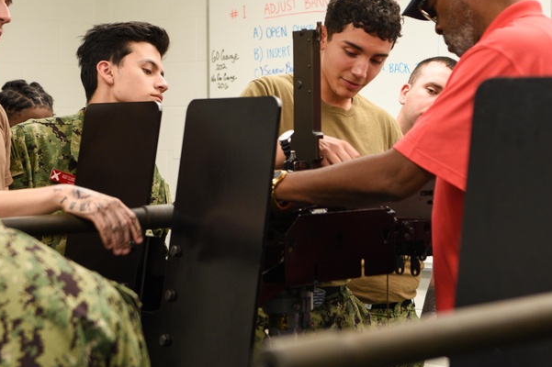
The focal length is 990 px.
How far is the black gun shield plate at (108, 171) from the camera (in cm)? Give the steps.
Edges: (125, 103), (102, 275)
Real size ≈ 33.5 cm
Size in the image = √((125 − 102)² + (275 − 103)²) = 174 px
Depth = focal length × real size ÷ size in the image = 990 × 33.5 ÷ 174 = 190.6 cm
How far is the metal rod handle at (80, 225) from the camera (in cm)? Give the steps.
Edges: (5, 225), (174, 213)
Real size ≈ 26.6 cm
Size in the image = √((174 − 5)² + (225 − 213)²) = 169 px
Depth = focal length × real size ÷ size in the image = 990 × 26.6 ÷ 169 = 155.8 cm
